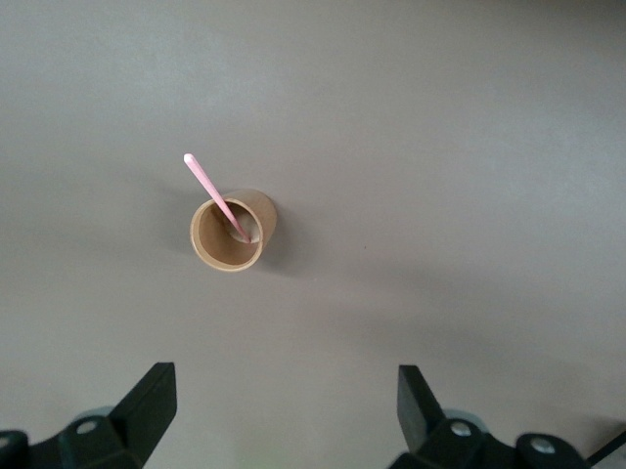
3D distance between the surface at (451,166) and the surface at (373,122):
0.122 m.
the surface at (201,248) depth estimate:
0.415 m.
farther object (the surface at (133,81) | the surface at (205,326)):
The surface at (205,326).
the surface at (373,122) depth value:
0.499 m.
